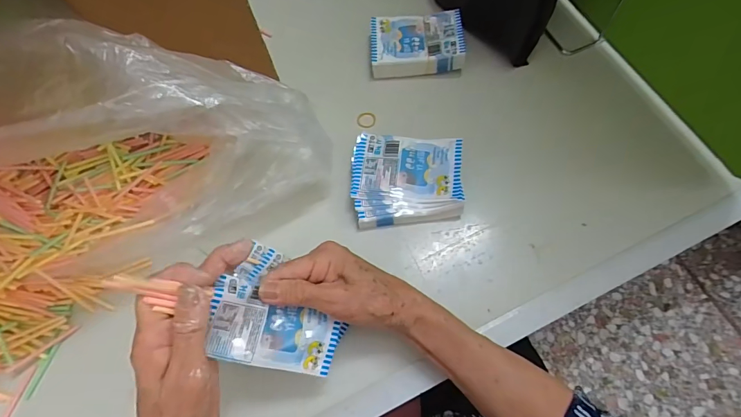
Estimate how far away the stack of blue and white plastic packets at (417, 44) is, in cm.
46.8
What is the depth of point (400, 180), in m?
0.395
